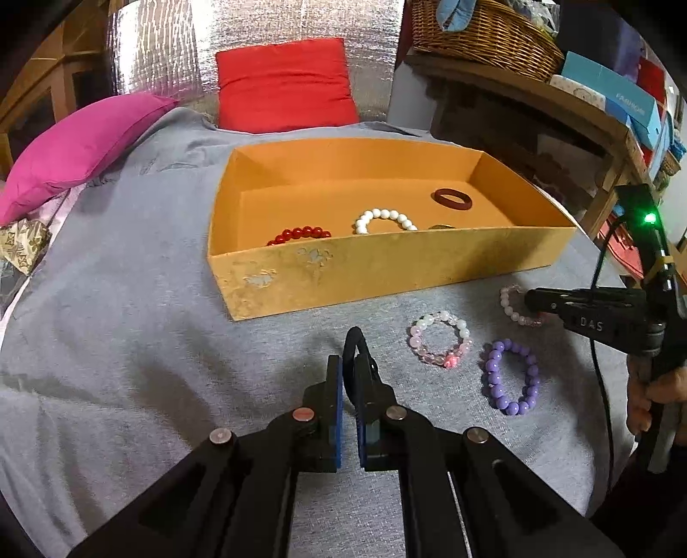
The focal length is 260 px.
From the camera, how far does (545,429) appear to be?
13.2cm

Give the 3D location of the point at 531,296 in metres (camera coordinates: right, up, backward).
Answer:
(0.176, -0.002, -0.201)

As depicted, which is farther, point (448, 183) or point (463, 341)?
point (448, 183)

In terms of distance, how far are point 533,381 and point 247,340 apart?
21.3 cm

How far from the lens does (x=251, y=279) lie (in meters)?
0.152

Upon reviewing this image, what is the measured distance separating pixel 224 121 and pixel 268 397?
0.714 m

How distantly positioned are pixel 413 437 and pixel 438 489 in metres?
0.020

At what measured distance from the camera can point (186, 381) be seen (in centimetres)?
14.9

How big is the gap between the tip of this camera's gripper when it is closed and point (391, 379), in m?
0.047

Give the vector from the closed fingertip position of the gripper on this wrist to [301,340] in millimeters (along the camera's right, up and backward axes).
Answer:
(-28, 4, -46)

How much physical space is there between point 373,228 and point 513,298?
0.153 metres

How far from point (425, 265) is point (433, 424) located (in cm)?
11.1

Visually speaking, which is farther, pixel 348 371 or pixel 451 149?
pixel 451 149

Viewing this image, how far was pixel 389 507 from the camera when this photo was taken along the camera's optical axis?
10.8 centimetres

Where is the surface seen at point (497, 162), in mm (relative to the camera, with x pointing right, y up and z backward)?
(231, 199, -310)

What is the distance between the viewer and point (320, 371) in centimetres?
16.3

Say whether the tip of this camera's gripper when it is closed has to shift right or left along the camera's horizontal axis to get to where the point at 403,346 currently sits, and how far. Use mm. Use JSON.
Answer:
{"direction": "right", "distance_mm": 41}

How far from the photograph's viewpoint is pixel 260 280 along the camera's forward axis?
15.5 cm

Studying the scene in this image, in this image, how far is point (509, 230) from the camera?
17.9cm

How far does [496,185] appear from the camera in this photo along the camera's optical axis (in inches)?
12.78

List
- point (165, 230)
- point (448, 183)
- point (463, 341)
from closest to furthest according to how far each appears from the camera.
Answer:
point (463, 341) → point (165, 230) → point (448, 183)

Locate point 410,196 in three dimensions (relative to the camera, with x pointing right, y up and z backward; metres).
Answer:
(0.084, 0.123, -0.307)

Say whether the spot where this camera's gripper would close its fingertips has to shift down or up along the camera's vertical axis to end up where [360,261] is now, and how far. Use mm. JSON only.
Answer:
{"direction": "up", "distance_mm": 56}

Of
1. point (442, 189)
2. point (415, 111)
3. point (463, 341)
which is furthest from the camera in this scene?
point (415, 111)

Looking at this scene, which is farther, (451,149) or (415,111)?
(415,111)

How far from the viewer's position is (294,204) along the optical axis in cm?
28.0

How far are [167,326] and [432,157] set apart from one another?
1.237 feet
